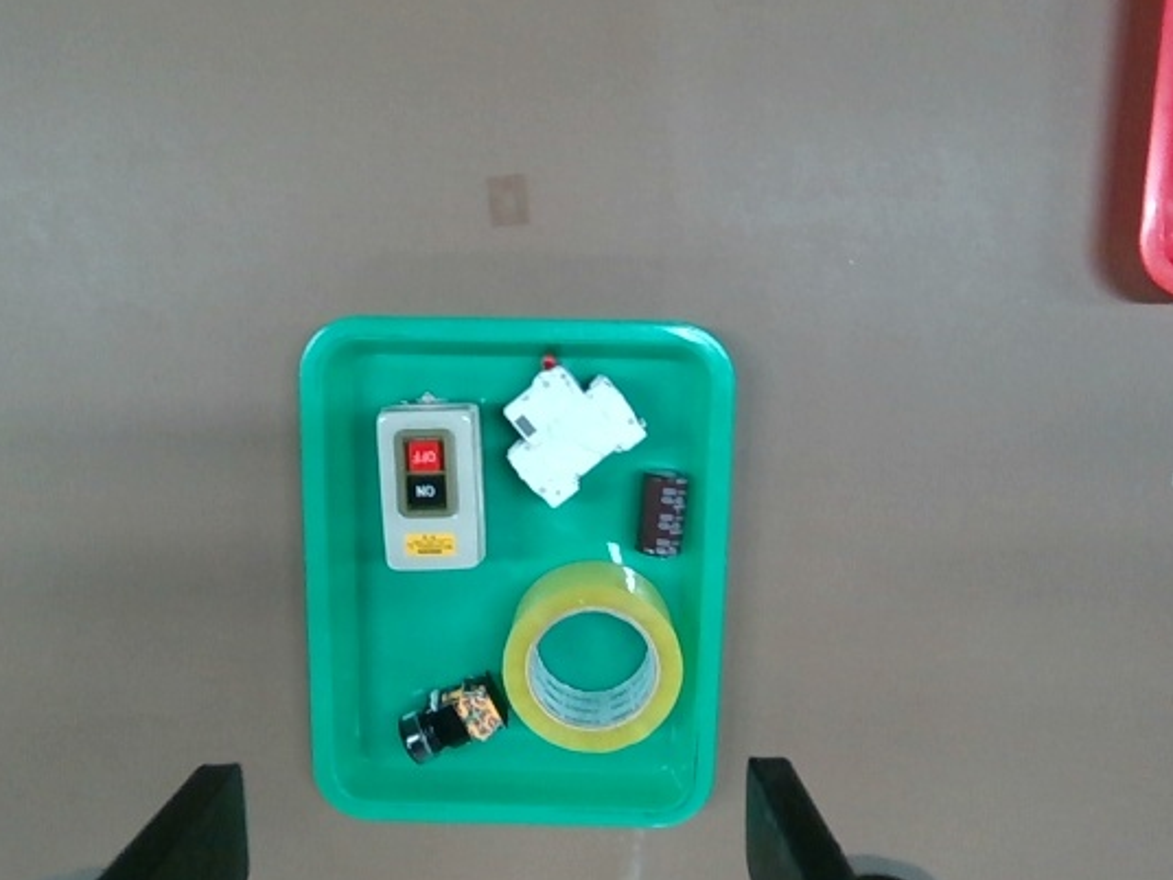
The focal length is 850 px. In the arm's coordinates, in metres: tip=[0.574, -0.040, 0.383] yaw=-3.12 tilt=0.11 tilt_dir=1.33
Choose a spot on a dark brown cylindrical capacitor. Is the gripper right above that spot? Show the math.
Dark brown cylindrical capacitor: pixel (666, 489)
Going straight down, the gripper lands at: (553, 449)
Gap right in the image ≈ 0.067 m
Gap up in the image ≈ -0.027 m
Image right, in the arm's axes = (cos(yaw), sin(yaw)) = (cos(-3.12), sin(-3.12)) = (-1.000, -0.022)
Image up, in the arm's axes = (-sin(yaw), cos(yaw)) = (0.022, -1.000)
Move = gap right × image right + gap up × image up = 0.067 × (-1.000, -0.022) + (-0.027) × (0.022, -1.000) = (-0.068, 0.026) m
Goal = tip + move = (0.574, -0.040) + (-0.068, 0.026) = (0.506, -0.014) m
Length of the move = √((-0.068)² + 0.026²) = 0.073 m
Lined up (within 0.02 m)? 0.073 ≥ 0.02, so no
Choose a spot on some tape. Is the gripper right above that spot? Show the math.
Tape: pixel (587, 721)
Going straight down, the gripper lands at: (553, 449)
Gap right in the image ≈ 0.018 m
Gap up in the image ≈ -0.173 m
Image right, in the arm's axes = (cos(yaw), sin(yaw)) = (cos(-3.12), sin(-3.12)) = (-1.000, -0.022)
Image up, in the arm's axes = (-sin(yaw), cos(yaw)) = (0.022, -1.000)
Move = gap right × image right + gap up × image up = 0.018 × (-1.000, -0.022) + (-0.173) × (0.022, -1.000) = (-0.022, 0.173) m
Goal = tip + move = (0.574, -0.040) + (-0.022, 0.173) = (0.552, 0.133) m
Length of the move = √((-0.022)² + 0.173²) = 0.174 m
Lined up (within 0.02 m)? 0.174 ≥ 0.02, so no
